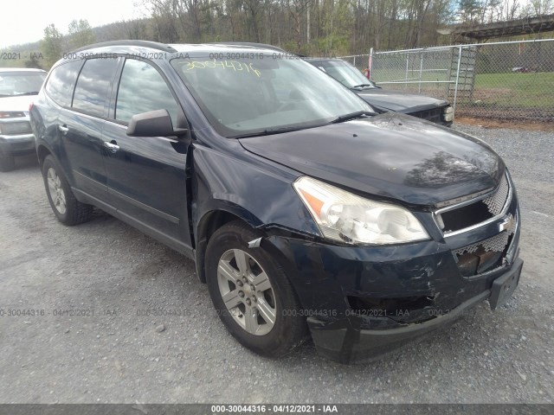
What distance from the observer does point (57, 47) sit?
46.8m

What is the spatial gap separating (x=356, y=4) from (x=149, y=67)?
119 feet

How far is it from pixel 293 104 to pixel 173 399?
84.5 inches

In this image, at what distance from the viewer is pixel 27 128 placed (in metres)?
7.50

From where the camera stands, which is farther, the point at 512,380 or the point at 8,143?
the point at 8,143

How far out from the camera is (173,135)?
8.68 feet

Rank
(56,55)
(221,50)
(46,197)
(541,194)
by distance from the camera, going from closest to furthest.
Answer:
1. (221,50)
2. (541,194)
3. (46,197)
4. (56,55)

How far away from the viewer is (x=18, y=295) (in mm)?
3328

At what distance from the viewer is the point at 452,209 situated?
2.00m

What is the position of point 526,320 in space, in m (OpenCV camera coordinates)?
(1.64, 0.74, 2.63)

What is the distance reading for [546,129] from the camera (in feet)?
30.3

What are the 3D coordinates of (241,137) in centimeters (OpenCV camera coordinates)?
(-22, -44, 251)

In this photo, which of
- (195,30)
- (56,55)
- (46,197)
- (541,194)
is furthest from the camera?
(56,55)

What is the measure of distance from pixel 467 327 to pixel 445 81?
1089 cm

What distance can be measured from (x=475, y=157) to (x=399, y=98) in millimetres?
4485

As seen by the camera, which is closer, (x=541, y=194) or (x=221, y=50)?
(x=221, y=50)

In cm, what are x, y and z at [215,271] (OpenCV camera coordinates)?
(-40, 41, 258)

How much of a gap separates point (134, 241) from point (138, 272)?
2.48ft

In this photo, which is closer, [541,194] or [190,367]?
[190,367]

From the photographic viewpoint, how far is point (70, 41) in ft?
160

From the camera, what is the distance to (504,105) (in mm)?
11570

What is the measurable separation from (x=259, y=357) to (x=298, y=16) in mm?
32720

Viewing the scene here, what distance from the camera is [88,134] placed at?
3.67 meters
